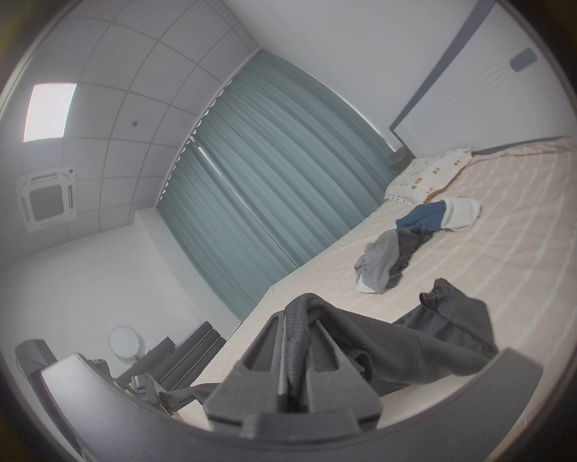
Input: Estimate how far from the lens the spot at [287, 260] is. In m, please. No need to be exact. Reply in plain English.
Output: Looking through the camera, the spot at [287, 260] is about 2.0 metres away.
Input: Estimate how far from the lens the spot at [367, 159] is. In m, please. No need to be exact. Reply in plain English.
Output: Looking through the camera, the spot at [367, 159] is about 1.4 metres away.
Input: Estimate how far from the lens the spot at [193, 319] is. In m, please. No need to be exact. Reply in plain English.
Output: Looking through the camera, the spot at [193, 319] is about 2.1 metres away.
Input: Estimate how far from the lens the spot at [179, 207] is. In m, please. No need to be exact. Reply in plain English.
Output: Looking through the camera, the spot at [179, 207] is about 2.3 metres away.
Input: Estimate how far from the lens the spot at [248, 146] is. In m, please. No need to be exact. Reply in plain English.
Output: Looking through the camera, the spot at [248, 146] is about 1.8 metres away.
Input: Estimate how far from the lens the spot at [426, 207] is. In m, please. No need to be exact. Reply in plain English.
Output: Looking through the camera, the spot at [426, 207] is about 0.4 metres away.
